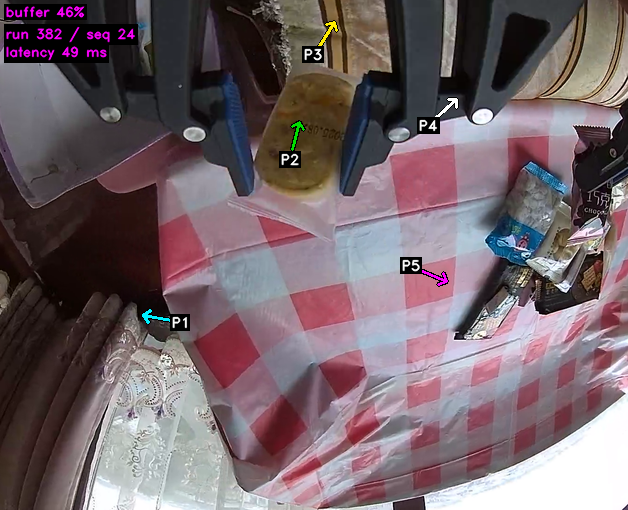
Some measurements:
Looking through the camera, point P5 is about 10.8in away.
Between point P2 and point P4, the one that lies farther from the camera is point P2.
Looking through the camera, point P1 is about 40.7in away.
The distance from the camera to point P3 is 4.9in.
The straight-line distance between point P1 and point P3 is 48.2in.
